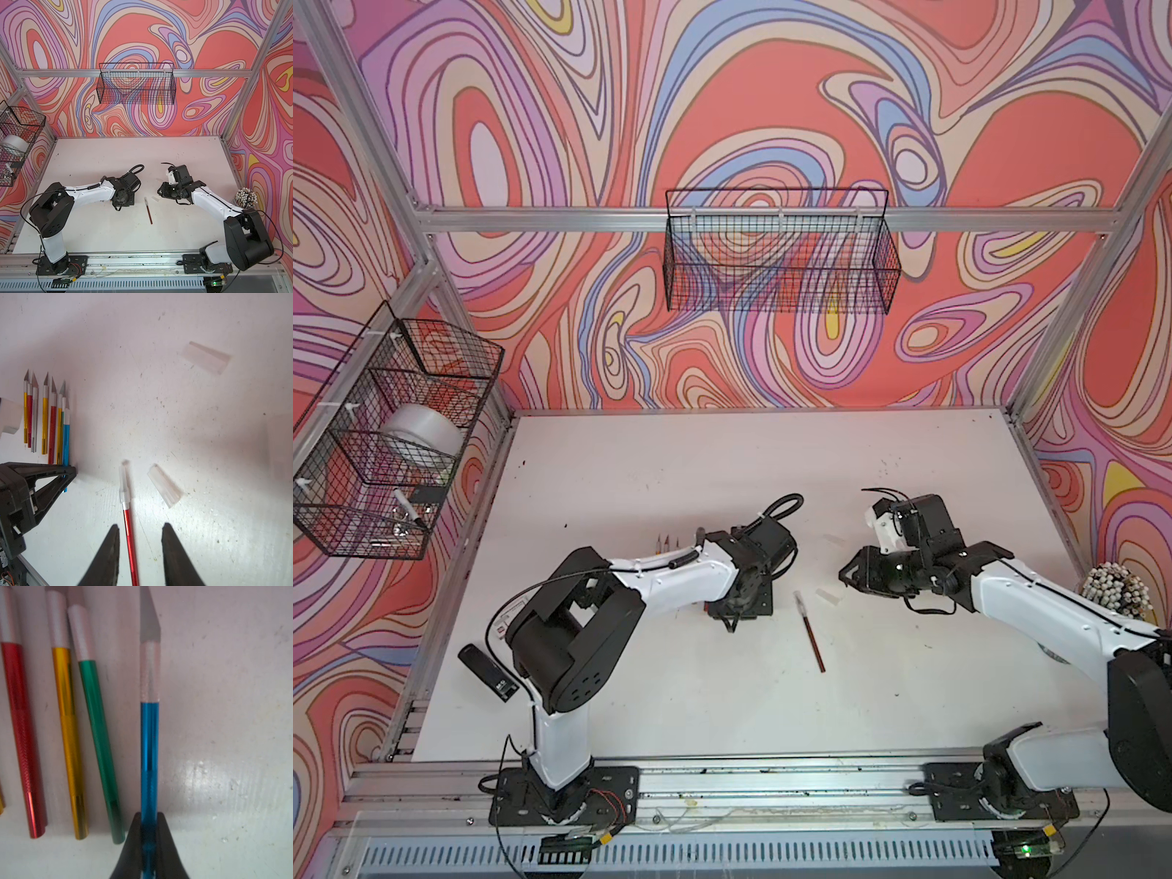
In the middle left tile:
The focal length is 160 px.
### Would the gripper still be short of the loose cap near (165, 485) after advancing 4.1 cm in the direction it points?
Yes

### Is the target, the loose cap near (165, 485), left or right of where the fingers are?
Right

